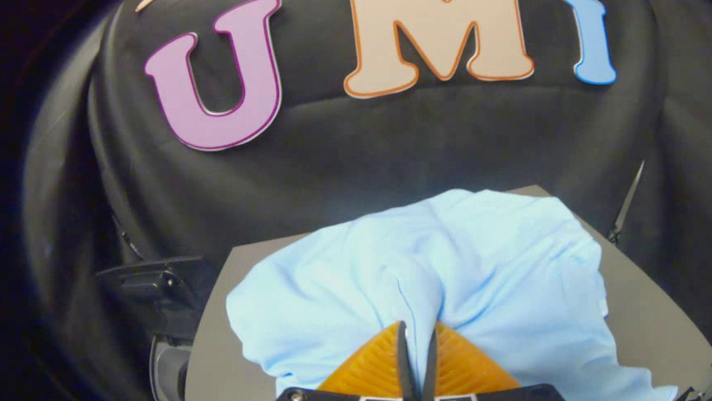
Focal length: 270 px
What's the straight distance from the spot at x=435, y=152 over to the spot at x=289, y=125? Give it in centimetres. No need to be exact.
About 26 cm
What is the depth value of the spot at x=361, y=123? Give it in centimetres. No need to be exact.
About 44 cm
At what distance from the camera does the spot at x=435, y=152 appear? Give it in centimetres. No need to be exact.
About 46 cm
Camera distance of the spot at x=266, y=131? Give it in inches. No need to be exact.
About 18 in
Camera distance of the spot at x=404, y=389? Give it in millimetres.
About 71 mm
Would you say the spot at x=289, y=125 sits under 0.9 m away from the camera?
Yes
